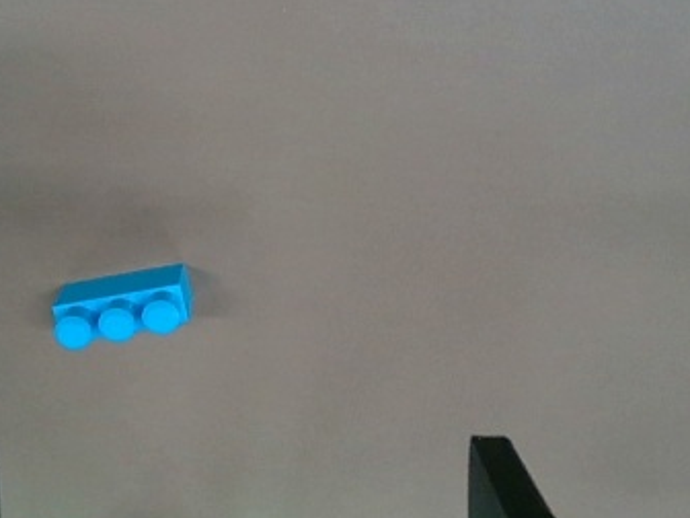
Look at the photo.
(1) If I draw an arrow from the gripper to the blue brick near (120, 307), does it point left or right?
Solution: Left
(2) If the gripper pulled the blue brick near (120, 307) sideways toward itself, which way would the blue brick near (120, 307) slide, left or right, from the camera's view?
Solution: Right
